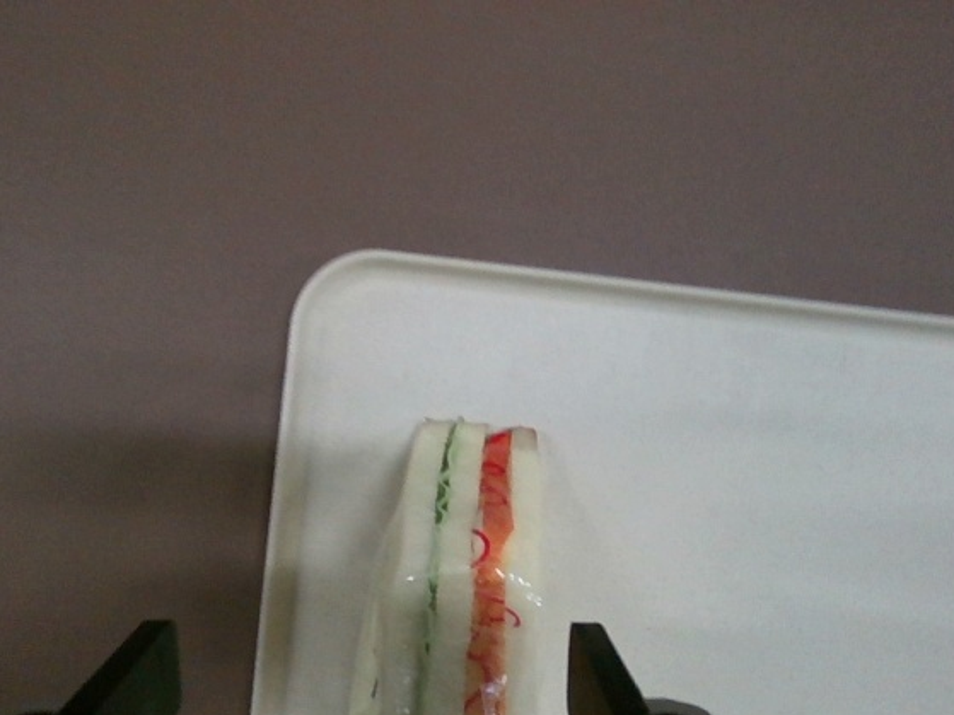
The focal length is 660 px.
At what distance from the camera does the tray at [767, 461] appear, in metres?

0.279

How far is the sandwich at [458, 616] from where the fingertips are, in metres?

0.038

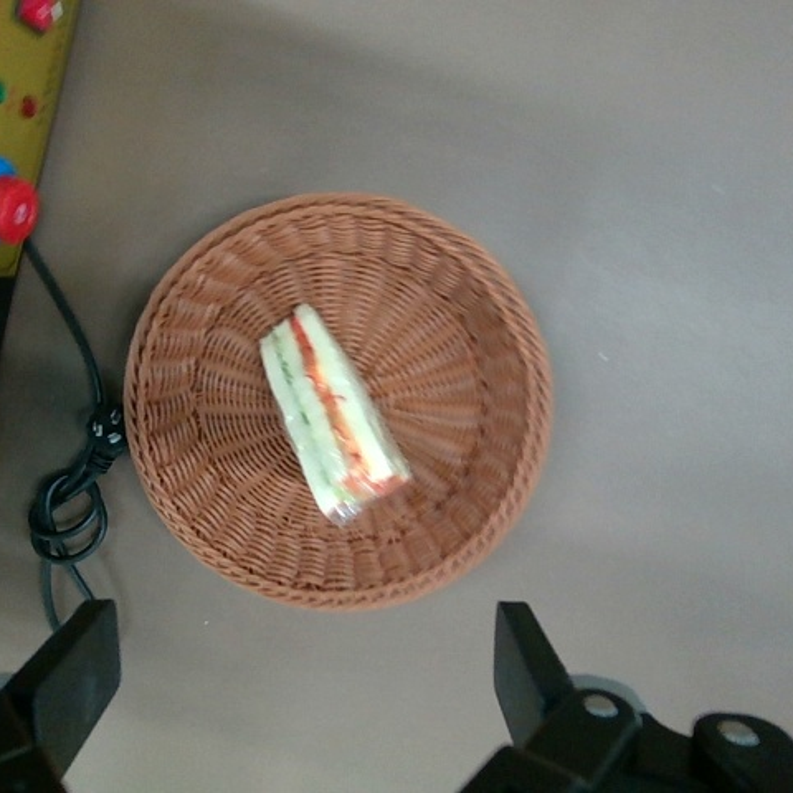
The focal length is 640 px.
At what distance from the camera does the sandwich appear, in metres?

0.397

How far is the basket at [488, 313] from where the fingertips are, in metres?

0.315

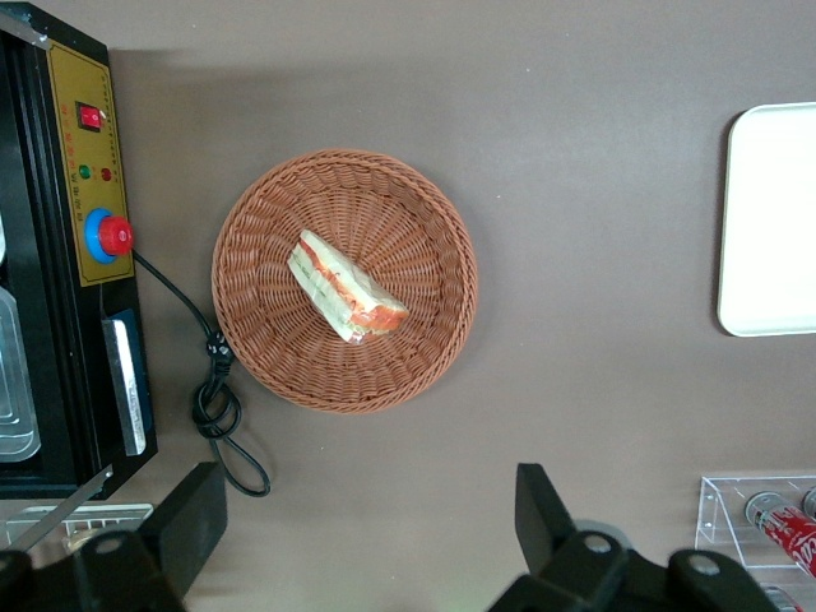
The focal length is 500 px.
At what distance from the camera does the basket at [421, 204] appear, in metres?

0.541

